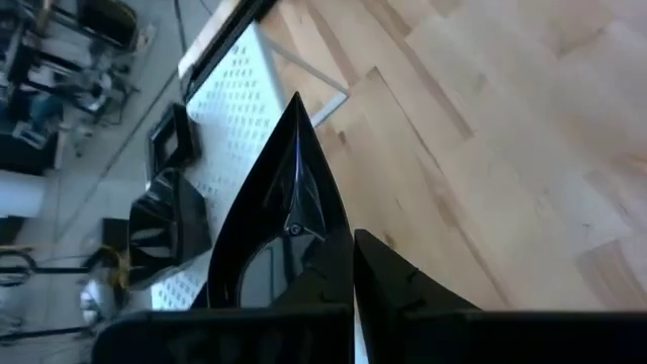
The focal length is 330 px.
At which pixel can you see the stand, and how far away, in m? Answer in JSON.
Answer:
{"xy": [227, 111], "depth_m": 0.307}

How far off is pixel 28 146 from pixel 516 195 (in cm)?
508.7

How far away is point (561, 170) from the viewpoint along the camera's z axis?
25.8cm

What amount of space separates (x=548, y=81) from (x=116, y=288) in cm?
319.1

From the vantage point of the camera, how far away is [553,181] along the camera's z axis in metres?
0.259

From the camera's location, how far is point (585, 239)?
0.785 feet

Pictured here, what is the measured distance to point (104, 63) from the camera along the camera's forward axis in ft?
11.529

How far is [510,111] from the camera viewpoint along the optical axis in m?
0.291

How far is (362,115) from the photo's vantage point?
40.0 centimetres

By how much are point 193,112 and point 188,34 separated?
2.986 m

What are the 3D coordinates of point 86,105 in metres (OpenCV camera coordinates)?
(-2.651, -0.876, 3.578)

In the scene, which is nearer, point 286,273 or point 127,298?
point 286,273

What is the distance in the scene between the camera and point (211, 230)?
0.285 metres

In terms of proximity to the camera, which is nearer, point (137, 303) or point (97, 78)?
point (137, 303)

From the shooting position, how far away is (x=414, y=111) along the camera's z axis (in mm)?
354

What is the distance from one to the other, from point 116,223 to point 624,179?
3338 millimetres

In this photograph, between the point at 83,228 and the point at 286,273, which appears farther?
the point at 83,228

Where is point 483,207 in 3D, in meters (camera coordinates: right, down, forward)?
(0.140, 0.020, 0.289)
